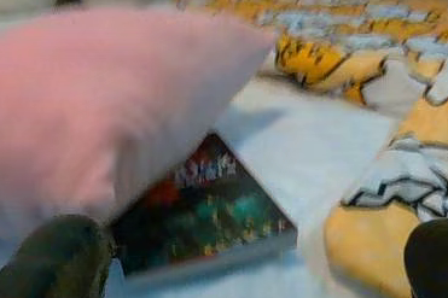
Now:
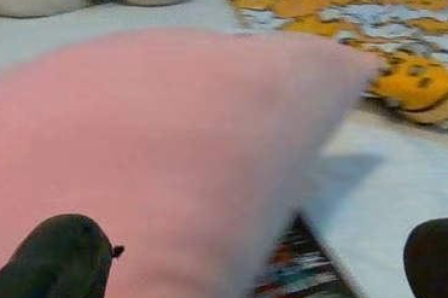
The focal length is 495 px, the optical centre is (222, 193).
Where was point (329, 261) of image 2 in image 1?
[234, 157]
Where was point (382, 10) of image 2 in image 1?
[307, 17]
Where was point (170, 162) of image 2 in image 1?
[129, 67]
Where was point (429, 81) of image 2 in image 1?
[320, 59]
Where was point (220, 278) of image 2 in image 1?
[157, 131]
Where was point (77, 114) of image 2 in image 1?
[73, 41]
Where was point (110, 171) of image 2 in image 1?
[95, 67]
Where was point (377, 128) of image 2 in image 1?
[286, 94]
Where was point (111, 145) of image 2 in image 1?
[95, 56]
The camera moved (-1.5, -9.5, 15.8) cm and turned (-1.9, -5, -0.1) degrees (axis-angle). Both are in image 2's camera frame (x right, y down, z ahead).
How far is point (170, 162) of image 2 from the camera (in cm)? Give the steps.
Match in image 1: (129, 67)
Lens distortion: small
With the camera's turn undone = (129, 67) rotated by (1.9, 5, 0.1) degrees = (173, 51)
Disparity in y = 51 - 162 = -111 px
Pixels from centre = 51 - 193 = -142 px
Depth = (focal length * move down - pixels from centre * move ahead) / disparity = (495 * (-9.5) - (-142) * 15.8) / (-111) = (-4702.5 - (-2243.6)) / (-111) = -2458.9 / (-111) = 22.2 cm
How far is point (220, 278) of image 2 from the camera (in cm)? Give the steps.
Match in image 1: (157, 131)
Lens distortion: small
With the camera's turn undone = (157, 131) rotated by (1.9, 5, 0.1) degrees = (200, 115)
Disparity in y = 115 - 278 = -163 px
Pixels from centre = 115 - 193 = -78 px
Depth = (focal length * move down - pixels from centre * move ahead) / disparity = (495 * (-9.5) - (-78) * 15.8) / (-163) = (-4702.5 - (-1232.4)) / (-163) = -3470.1 / (-163) = 21.3 cm
